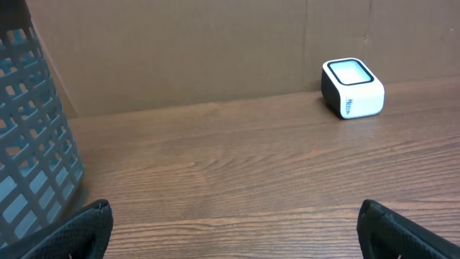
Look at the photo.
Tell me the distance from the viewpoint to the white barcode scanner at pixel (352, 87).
45.3 cm
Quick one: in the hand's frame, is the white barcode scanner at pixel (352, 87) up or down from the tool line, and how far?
5.2 cm down
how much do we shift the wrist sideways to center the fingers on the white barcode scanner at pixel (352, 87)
23.5 cm to the right
